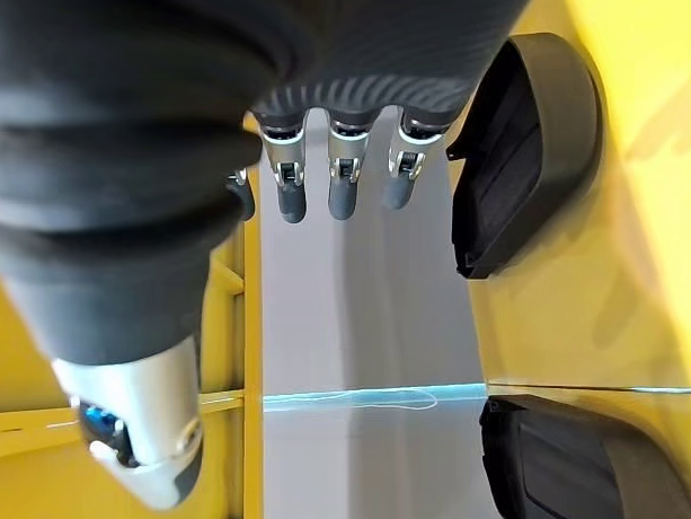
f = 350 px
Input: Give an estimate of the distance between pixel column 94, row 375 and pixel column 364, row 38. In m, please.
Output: 0.083 m
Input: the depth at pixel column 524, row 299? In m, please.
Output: 0.344 m
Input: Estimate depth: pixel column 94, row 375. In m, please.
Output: 0.065 m
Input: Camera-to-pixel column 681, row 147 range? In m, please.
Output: 0.175 m
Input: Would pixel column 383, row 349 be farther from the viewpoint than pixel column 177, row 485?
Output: yep
